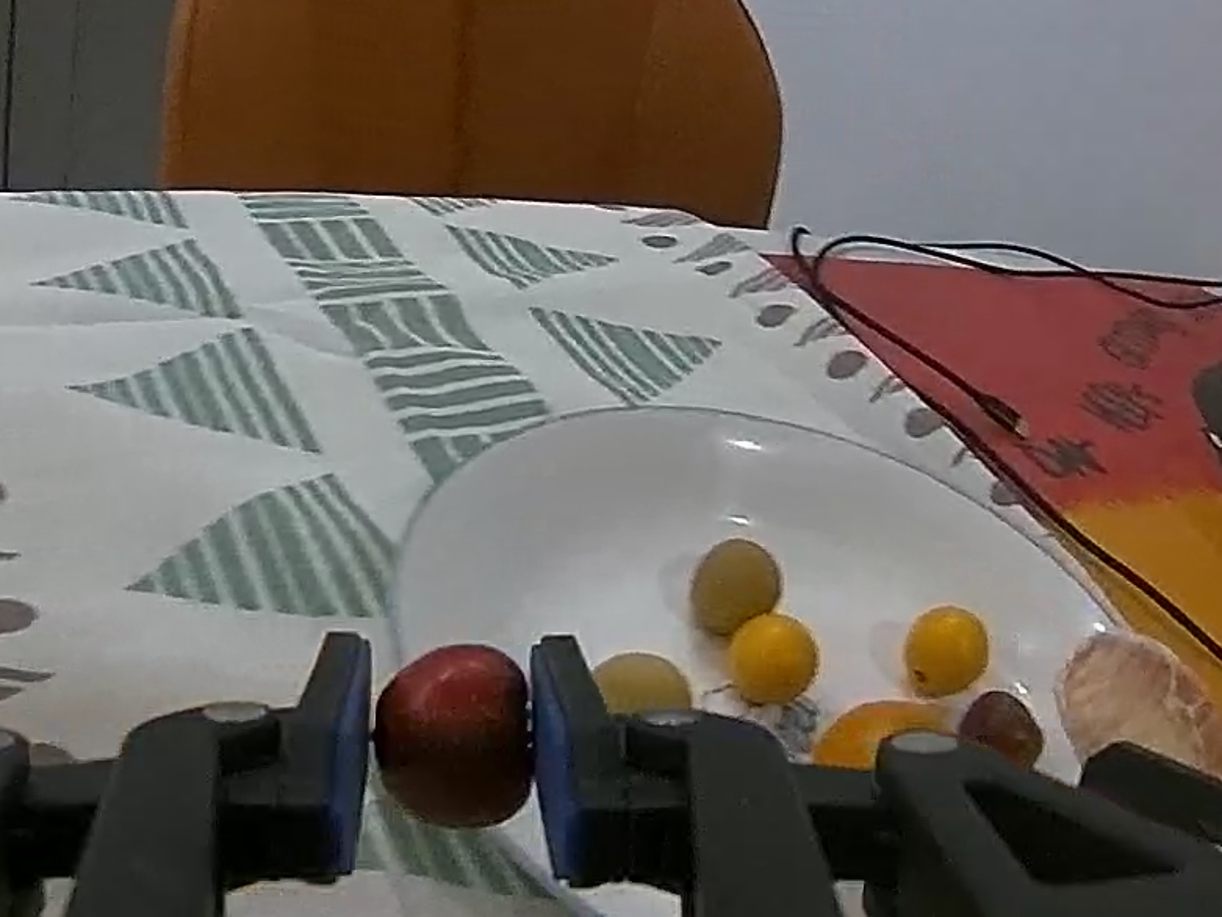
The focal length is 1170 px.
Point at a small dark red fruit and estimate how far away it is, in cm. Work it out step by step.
Pixel: (456, 709)
Edges: (452, 645), (452, 827)
Size in pixels = 827 - 645 = 182 px
Real size ≈ 2.1 cm
Depth = focal length * real size / size in pixels = 1170 * 2.1 / 182 = 13.5 cm
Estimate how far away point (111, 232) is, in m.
0.47
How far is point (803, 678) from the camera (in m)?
0.29
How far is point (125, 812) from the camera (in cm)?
8.1
